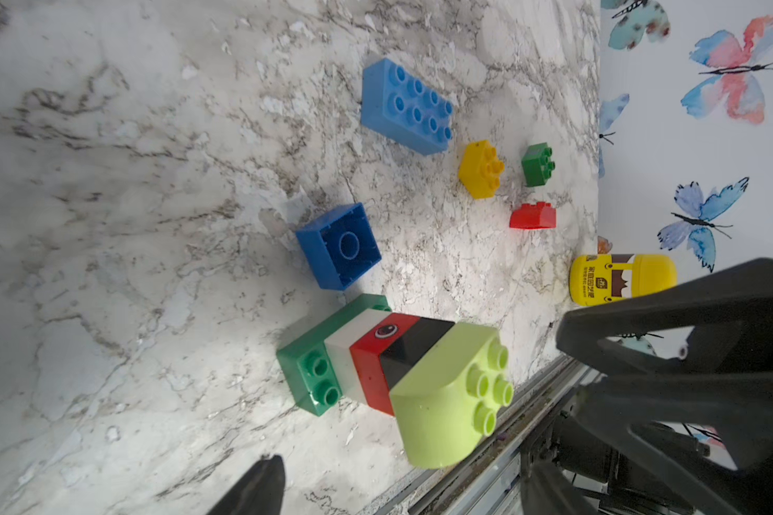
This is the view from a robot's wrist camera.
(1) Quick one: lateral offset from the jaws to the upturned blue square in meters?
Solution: Left 0.031 metres.
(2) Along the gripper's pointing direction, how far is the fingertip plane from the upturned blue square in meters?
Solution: Approx. 0.101 metres.
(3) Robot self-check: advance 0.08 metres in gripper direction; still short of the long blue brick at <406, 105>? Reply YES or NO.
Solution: YES.
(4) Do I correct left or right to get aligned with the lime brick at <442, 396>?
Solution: Right.
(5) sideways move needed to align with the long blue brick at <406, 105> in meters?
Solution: Right 0.004 metres.
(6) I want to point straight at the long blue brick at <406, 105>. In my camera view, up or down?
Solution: Up.
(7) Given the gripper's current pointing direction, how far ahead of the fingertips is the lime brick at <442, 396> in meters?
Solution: Approx. 0.024 metres.
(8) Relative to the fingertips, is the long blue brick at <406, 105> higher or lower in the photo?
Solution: Higher.
